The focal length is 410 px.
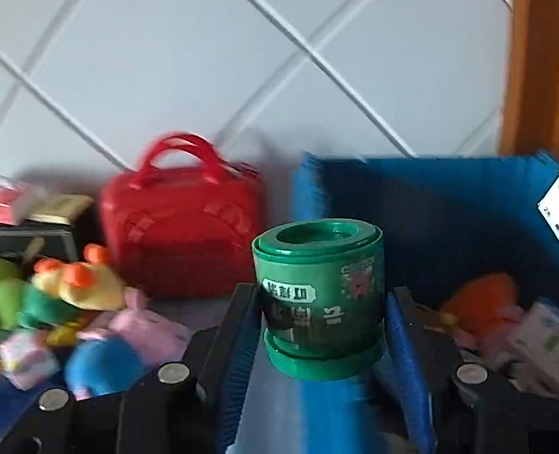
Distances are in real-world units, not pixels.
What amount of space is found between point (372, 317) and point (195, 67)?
676 millimetres

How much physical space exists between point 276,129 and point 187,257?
293 mm

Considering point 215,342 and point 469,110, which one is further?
point 469,110

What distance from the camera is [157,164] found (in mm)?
751

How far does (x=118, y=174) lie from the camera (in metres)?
0.76

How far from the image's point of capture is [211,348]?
0.09 meters

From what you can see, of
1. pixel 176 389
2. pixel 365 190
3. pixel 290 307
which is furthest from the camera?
pixel 365 190

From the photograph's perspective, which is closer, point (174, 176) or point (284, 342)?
point (284, 342)

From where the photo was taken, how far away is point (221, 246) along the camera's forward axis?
0.71 meters

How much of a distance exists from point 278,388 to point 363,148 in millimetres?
497

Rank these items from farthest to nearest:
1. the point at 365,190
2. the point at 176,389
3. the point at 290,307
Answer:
1. the point at 365,190
2. the point at 290,307
3. the point at 176,389

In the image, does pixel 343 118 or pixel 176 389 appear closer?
pixel 176 389

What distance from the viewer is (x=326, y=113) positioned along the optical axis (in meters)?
0.76

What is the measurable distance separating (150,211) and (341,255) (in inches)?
23.95

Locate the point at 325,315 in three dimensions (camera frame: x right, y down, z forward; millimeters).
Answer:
(12, 24, 106)

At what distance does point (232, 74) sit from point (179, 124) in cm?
13.5

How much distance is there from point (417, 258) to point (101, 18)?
0.68m

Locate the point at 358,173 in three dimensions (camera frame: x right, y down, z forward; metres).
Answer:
(0.109, -0.074, 0.553)

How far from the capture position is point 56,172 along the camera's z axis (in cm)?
74.2

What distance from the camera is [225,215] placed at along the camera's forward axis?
2.279 feet

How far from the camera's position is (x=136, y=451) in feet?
0.20

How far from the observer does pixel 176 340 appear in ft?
1.95

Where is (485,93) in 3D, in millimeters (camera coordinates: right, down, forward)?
(435, -279, 751)
